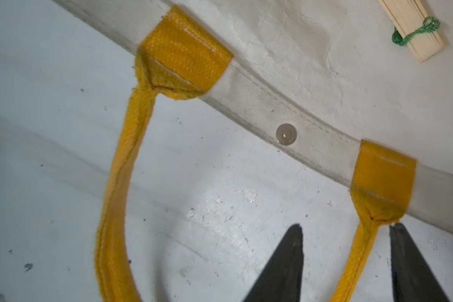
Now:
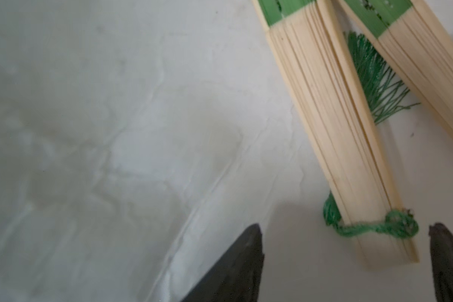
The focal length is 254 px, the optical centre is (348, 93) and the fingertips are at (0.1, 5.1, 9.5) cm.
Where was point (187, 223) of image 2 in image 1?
[330, 42]
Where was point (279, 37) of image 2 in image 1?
out of view
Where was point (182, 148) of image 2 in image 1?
[323, 12]
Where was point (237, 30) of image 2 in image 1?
out of view
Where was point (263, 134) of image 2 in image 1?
[356, 10]
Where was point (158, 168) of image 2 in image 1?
[316, 17]
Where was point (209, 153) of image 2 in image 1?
[334, 15]
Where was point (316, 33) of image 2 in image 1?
out of view
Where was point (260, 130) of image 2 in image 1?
[354, 8]
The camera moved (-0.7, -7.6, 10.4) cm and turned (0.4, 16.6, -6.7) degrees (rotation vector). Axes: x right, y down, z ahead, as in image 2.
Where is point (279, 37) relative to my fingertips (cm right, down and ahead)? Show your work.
Same point in image 1: out of view, so can't triangulate
Depth ≈ 9.7 cm
Right of the camera ≈ -2.6 cm
Down from the camera ≈ -2.0 cm
Offset = (right, down, depth) − fingertips = (-2.6, -2.0, 9.7) − (0.1, 5.1, 9.5) = (-2.7, -7.1, 0.2) cm
If I closed now, would that point be between the fingertips? no
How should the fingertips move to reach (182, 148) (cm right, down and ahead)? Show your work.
Same point in image 1: (323, 12)
Lens distortion: small, but non-square pixels can throw off triangulation
Depth ≈ 9.6 cm
Right of the camera = (x − centre x) × depth ÷ focal length = (182 − 348) × 9.6 ÷ 254 = -6.3 cm
Down from the camera = (y − centre y) × depth ÷ focal length = (148 − 93) × 9.6 ÷ 254 = 2.1 cm
Offset = (right, down, depth) − fingertips = (-6.3, 2.1, 9.6) − (0.1, 5.1, 9.5) = (-6.4, -3.0, 0.1) cm
If I closed now, would that point be between the fingertips? no
